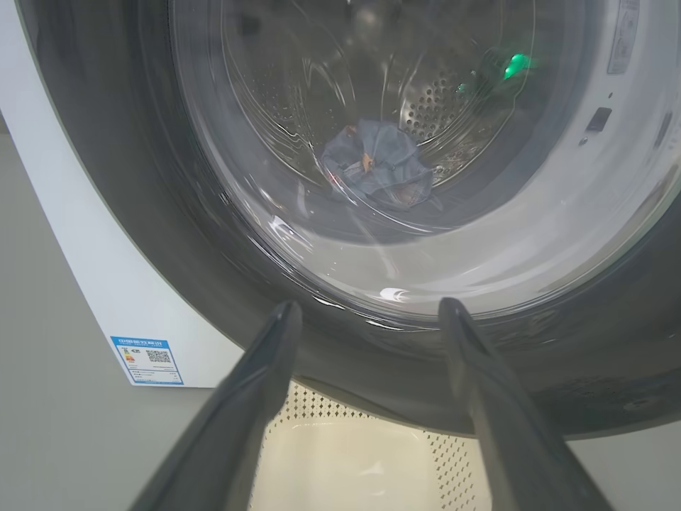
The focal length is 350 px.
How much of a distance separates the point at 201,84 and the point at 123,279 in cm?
22.0

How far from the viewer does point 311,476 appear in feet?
1.52

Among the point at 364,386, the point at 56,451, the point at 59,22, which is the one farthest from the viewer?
the point at 56,451

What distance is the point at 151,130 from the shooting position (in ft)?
0.86

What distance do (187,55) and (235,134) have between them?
0.225 feet

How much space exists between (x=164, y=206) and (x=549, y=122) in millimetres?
341

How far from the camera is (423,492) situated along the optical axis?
0.45m

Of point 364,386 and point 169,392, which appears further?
point 169,392

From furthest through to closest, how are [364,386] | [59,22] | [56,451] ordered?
[56,451] → [364,386] → [59,22]

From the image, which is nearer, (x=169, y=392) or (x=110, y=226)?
(x=110, y=226)

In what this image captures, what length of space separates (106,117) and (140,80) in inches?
1.32

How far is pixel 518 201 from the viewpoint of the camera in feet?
1.11

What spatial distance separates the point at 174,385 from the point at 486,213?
471mm

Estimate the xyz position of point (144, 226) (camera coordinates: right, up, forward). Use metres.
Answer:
(-0.157, 0.023, 0.295)

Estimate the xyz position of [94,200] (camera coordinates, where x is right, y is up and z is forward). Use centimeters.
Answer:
(-21.0, 4.7, 31.6)

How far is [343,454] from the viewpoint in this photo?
0.49 m

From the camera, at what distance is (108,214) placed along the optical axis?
1.058 feet

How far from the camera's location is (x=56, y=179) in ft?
1.00

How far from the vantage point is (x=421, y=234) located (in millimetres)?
367

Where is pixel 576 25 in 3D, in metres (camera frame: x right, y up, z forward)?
(0.185, 0.182, 0.244)

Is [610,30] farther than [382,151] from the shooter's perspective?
No

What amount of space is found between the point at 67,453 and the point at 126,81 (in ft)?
1.52

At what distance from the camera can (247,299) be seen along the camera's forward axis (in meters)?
0.33
